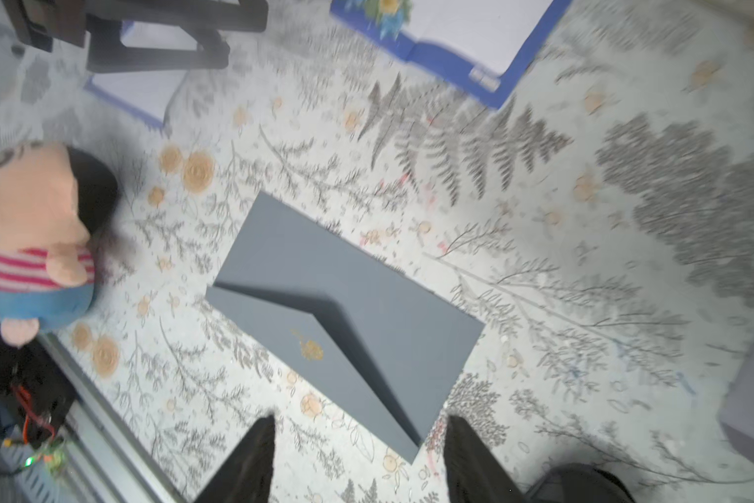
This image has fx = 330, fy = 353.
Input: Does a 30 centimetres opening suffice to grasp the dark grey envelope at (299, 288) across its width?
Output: yes
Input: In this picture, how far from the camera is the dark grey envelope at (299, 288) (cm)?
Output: 29
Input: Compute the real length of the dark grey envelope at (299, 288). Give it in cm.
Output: 22
